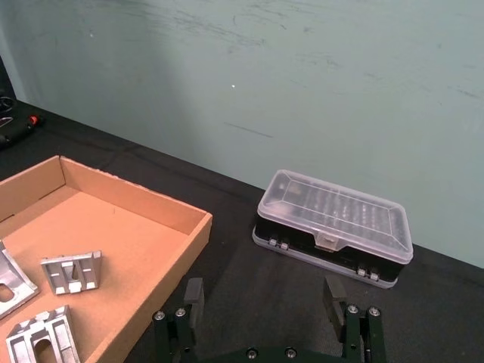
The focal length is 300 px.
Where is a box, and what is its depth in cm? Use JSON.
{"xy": [350, 232], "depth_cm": 29.6}
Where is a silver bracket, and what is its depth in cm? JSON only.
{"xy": [71, 274], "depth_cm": 23.5}
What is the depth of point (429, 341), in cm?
26.5
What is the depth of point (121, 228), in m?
0.322
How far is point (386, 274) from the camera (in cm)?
29.4
